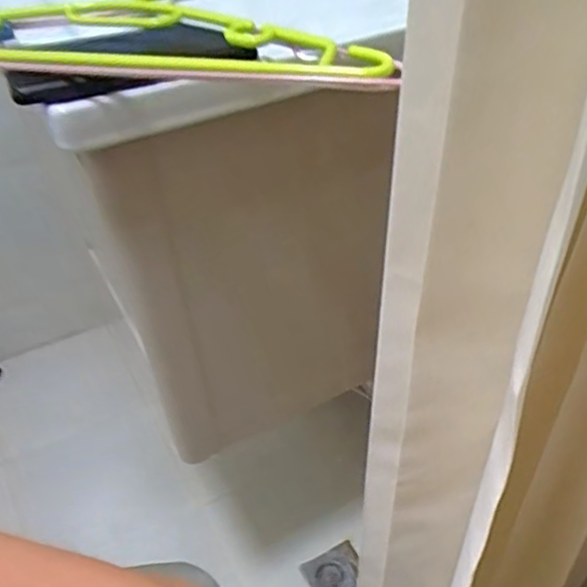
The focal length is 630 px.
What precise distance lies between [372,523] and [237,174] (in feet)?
1.086

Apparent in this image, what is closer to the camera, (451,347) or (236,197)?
(451,347)

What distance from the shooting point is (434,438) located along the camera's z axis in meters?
0.382

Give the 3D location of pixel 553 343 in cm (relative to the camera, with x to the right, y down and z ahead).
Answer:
(20.1, 3.9, 47.7)

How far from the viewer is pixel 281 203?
54.4 centimetres

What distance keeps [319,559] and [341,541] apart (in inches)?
2.15

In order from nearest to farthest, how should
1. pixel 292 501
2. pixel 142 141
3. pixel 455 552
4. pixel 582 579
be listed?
1. pixel 142 141
2. pixel 455 552
3. pixel 582 579
4. pixel 292 501

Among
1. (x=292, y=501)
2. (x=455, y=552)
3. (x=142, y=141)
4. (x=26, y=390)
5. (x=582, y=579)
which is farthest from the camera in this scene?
(x=26, y=390)

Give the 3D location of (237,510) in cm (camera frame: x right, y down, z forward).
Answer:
(-10.5, 40.7, 113.0)

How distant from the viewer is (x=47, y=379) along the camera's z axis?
141.8 cm

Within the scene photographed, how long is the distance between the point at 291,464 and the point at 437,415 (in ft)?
2.619

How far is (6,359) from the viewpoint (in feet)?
4.853

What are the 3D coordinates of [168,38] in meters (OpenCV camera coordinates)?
(-0.089, -0.180, 0.484)

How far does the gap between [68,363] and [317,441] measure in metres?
0.666

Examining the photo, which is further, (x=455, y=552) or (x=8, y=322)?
(x=8, y=322)

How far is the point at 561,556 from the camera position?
0.651 m

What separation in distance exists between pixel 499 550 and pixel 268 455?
0.549 metres

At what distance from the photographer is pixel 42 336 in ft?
4.869

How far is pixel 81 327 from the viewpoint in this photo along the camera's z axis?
145.9cm

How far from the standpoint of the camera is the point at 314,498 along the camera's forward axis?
3.629 ft

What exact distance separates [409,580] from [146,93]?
0.434 meters

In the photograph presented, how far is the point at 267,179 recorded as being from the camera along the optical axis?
1.716ft

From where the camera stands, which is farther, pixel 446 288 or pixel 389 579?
pixel 389 579
